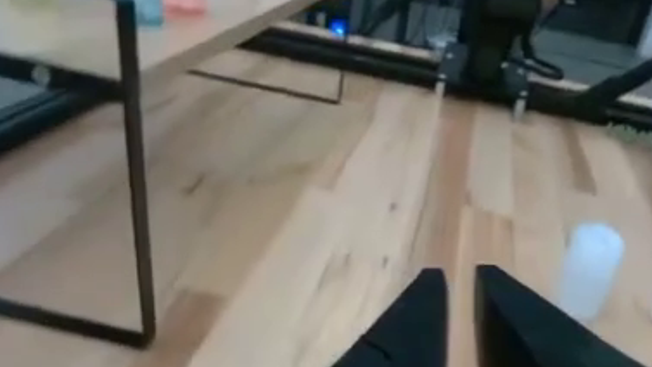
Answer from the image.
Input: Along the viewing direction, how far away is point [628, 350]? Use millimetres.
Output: 334 mm
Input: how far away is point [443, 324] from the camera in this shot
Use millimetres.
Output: 79 mm
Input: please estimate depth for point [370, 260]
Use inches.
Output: 15.6 in
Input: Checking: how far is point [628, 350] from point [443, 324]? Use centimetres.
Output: 32.3 cm
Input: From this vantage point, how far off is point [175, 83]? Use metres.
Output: 0.654 m
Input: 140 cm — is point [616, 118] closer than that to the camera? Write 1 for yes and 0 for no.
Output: 1
